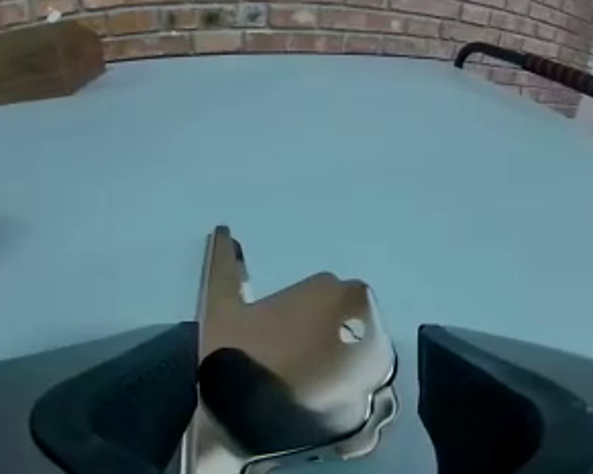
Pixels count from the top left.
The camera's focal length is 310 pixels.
Query: Depth to the black curved bar at x=541, y=68, please. I need it in millimeters. A rough figure will do.
Result: 416 mm
Query: how far is the surface at x=178, y=182 from the black curved bar at x=541, y=68 in real life
I need it in millimeters. A rough figure will do.
Result: 638 mm
Query: Please compute the straight-line distance between the surface at x=56, y=342 and the surface at x=490, y=104. I need it in millimeters. A rough figure will do.
Result: 558 mm
Query: Work out how far the surface at x=490, y=104 is from the camera's viewpoint. I need it in millimeters. A rough figure will do.
Result: 398 mm
Query: Which is farther out, the surface at x=178, y=182 or the surface at x=569, y=11?
Result: the surface at x=569, y=11
Query: If I'm looking through this camera, how far away is the surface at x=473, y=320? I need it in millimeters. A rough figure will do.
Result: 134 mm
Query: Say the depth of the surface at x=119, y=135. I need it in millimeters. A rough figure will do.
Result: 264 mm
